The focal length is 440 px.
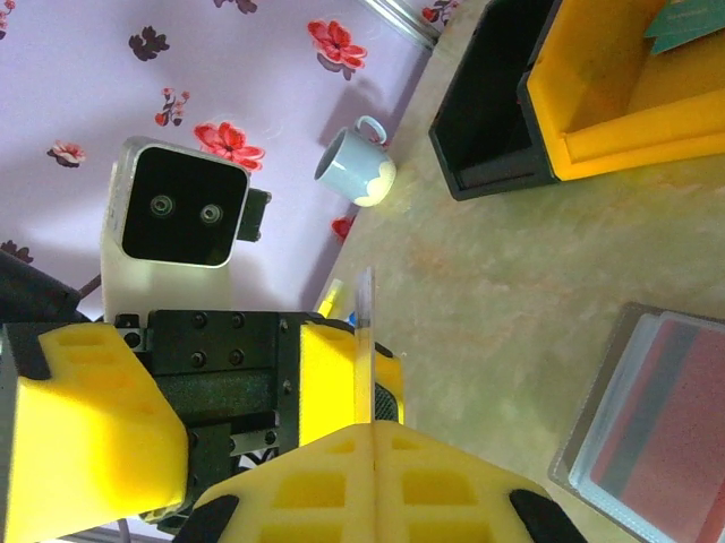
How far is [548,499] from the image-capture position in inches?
2.42

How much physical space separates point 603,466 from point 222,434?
174 millimetres

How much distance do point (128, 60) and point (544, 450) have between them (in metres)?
0.764

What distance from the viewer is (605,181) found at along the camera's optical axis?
29.6cm

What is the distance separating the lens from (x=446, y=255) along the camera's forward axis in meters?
0.428

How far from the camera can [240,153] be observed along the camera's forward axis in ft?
2.438

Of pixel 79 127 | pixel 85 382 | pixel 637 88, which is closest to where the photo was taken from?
pixel 85 382

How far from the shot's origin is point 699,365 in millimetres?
190

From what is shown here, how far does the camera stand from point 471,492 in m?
0.066

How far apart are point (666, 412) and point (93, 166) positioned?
29.62 inches

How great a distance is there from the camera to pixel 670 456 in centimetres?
18.4

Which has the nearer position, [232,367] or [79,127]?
[232,367]

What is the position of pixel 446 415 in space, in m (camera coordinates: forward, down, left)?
(0.328, 0.107, -0.061)

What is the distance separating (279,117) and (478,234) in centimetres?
50.4

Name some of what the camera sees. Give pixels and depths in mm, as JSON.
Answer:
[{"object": "blue-grey card holder", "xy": [650, 419], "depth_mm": 197}]

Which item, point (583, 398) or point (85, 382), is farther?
point (583, 398)

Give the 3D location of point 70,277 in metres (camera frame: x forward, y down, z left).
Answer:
(0.657, 0.008, 0.444)

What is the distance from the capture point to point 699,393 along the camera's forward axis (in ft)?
0.609
